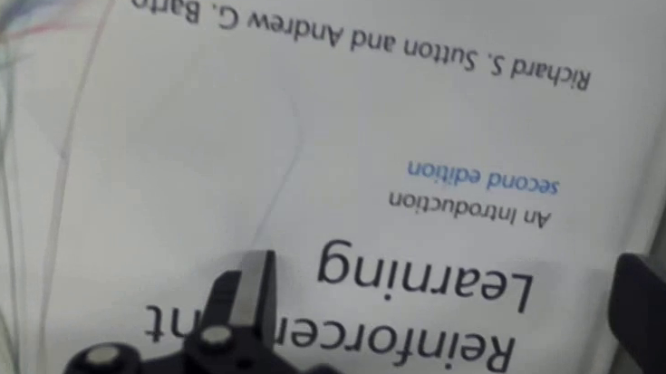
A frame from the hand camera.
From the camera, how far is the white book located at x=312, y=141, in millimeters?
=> The depth is 149 mm.
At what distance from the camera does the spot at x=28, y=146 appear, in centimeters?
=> I'd estimate 14 cm.
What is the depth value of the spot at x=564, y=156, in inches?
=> I'd say 6 in.
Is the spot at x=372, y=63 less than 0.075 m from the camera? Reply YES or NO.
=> NO
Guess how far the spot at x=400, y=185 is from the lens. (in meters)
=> Roughly 0.16 m from the viewpoint.
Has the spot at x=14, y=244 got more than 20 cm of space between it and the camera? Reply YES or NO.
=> NO
